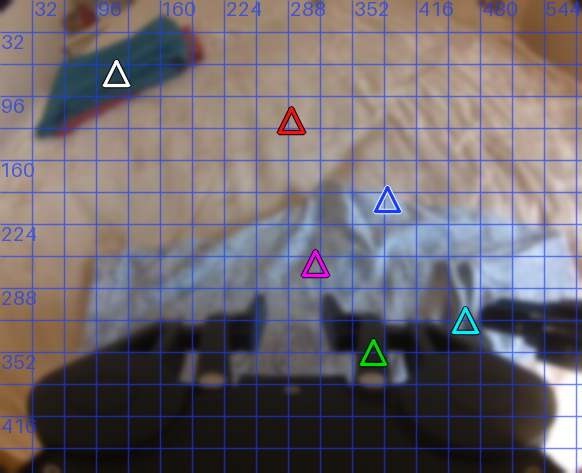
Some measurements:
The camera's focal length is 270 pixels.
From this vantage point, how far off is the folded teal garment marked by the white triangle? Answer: Somewhere near 31.5 centimetres.
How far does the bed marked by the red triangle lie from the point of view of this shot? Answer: About 31.1 centimetres from the camera.
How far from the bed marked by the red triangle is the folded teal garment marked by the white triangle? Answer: approx 31.7 centimetres
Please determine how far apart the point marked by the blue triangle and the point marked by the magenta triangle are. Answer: Close to 9.4 centimetres.
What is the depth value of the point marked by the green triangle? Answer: 7.3 centimetres, roughly.
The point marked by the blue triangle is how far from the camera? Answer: About 24.8 centimetres.
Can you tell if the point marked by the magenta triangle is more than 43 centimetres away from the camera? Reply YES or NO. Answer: NO.
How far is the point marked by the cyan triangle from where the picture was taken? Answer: It's 20.5 centimetres away.
